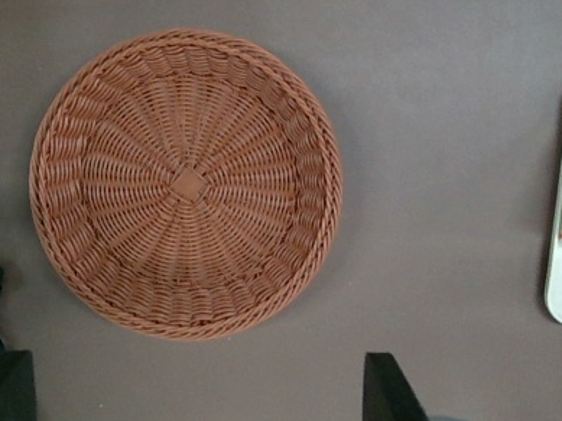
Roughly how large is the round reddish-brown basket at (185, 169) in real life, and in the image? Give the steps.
Real size ≈ 29.0 cm
Edge pixels: (186, 29), (186, 339)
Size in pixels = 339 − 29 = 310 px
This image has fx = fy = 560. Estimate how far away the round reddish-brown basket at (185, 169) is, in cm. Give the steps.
Depth = focal length × real size / size in pixels = 560 × 29.0 / 310 = 52.4 cm
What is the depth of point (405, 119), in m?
0.572
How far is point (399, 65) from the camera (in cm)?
56.6
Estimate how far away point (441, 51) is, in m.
0.565
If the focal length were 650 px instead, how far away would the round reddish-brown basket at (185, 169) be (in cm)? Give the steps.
Depth = focal length × real size / size in pixels = 650 × 29.0 / 310 = 60.8 cm
